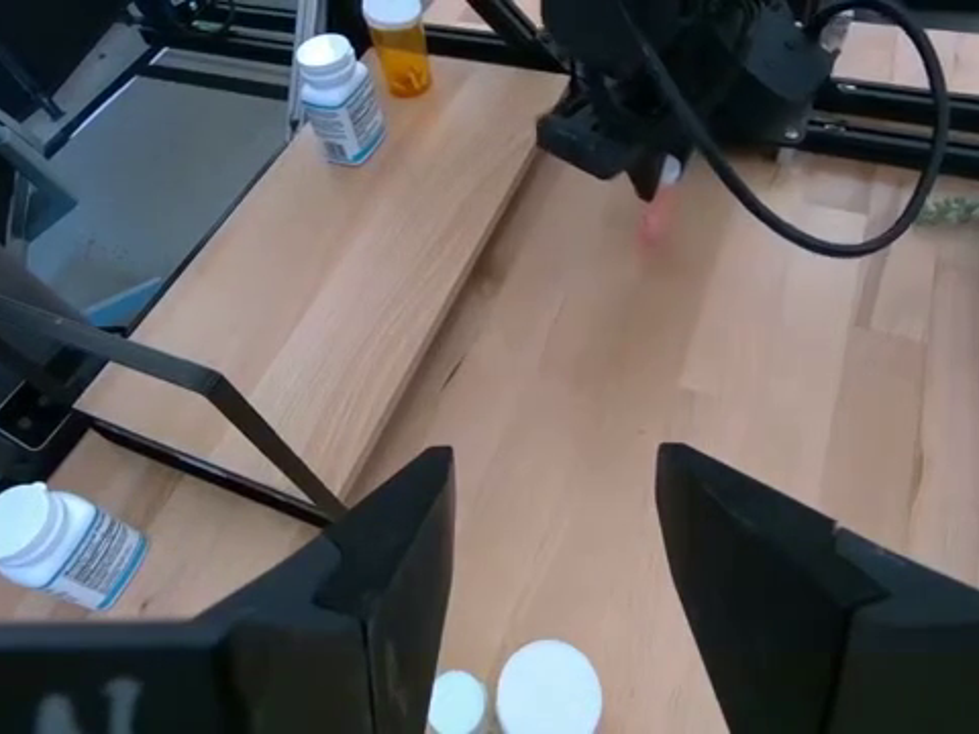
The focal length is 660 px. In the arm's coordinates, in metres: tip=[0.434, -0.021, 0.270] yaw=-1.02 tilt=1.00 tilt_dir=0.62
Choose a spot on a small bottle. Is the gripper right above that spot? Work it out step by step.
Small bottle: pixel (62, 549)
Where the gripper would land: (577, 699)
Error right in the picture ~ -0.268 m
Error up in the picture ~ 0.076 m
Picture right, in the arm's axes = (cos(yaw), sin(yaw)) = (cos(-1.02), sin(-1.02)) = (0.523, -0.852)
Picture up, in the arm's axes = (-sin(yaw), cos(yaw)) = (0.852, 0.523)
Move = error right * picture right + error up * picture up = -0.268 * (0.523, -0.852) + 0.076 * (0.852, 0.523) = (-0.075, 0.268) m
Target = tip + move = (0.434, -0.021) + (-0.075, 0.268) = (0.359, 0.247) m
Length of the move = sqrt((-0.075)**2 + 0.268**2) = 0.278 m
Lined up (within 0.02 m)? 0.278 >= 0.02, so no
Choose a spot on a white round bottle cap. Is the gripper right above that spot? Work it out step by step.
White round bottle cap: pixel (547, 692)
Where the gripper would land: (577, 699)
Error right in the picture ~ -0.012 m
Error up in the picture ~ 0.003 m
Picture right, in the arm's axes = (cos(yaw), sin(yaw)) = (cos(-1.02), sin(-1.02)) = (0.523, -0.852)
Picture up, in the arm's axes = (-sin(yaw), cos(yaw)) = (0.852, 0.523)
Move = error right * picture right + error up * picture up = -0.012 * (0.523, -0.852) + 0.003 * (0.852, 0.523) = (-0.004, 0.012) m
Target = tip + move = (0.434, -0.021) + (-0.004, 0.012) = (0.430, -0.009) m
Length of the move = sqrt((-0.004)**2 + 0.012**2) = 0.013 m
Lined up (within 0.02 m)? 0.013 < 0.02, so yes
